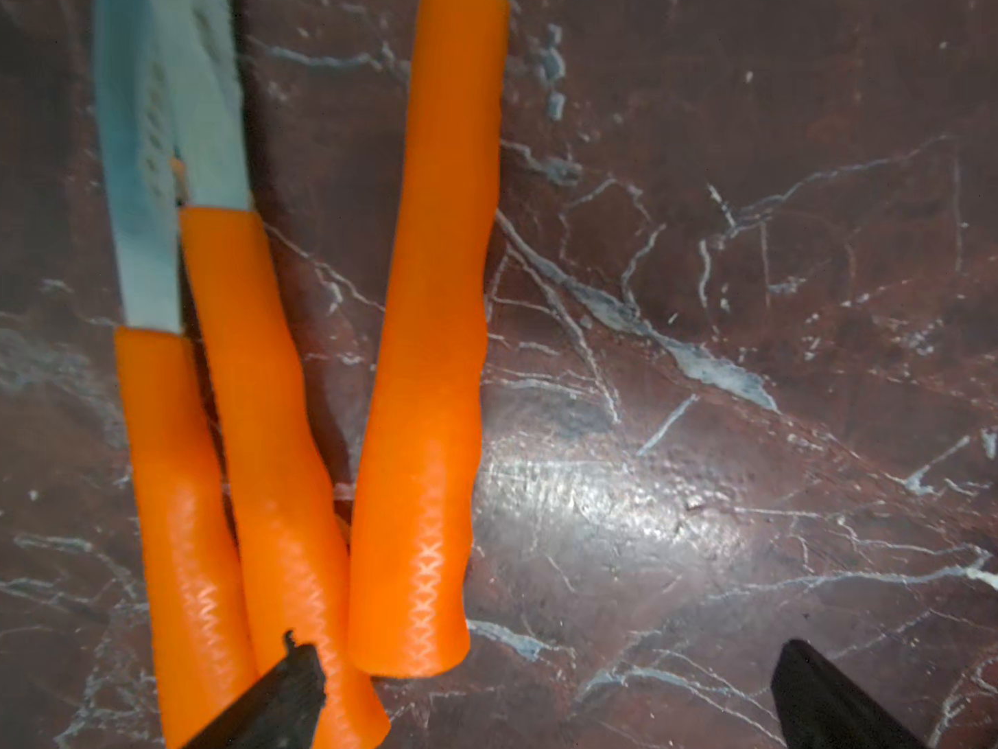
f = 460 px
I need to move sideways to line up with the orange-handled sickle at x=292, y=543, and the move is 0.064 m to the left.
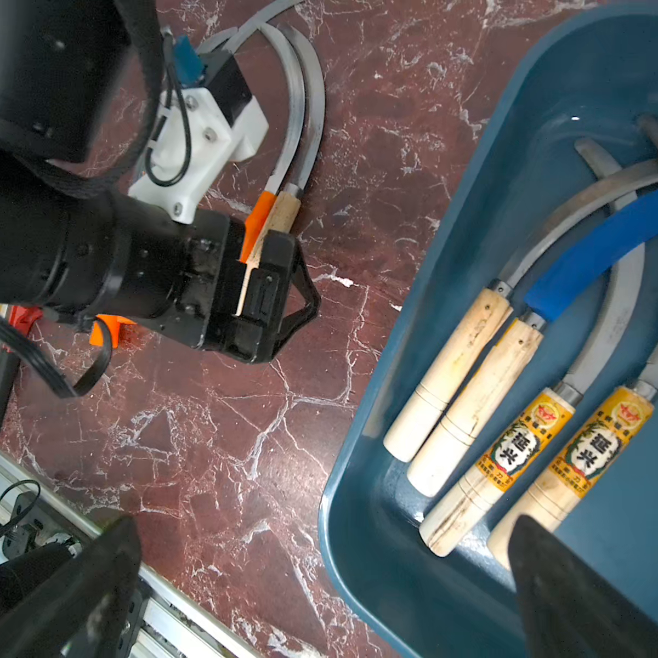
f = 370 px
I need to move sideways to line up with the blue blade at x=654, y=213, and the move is 0.206 m to the right.
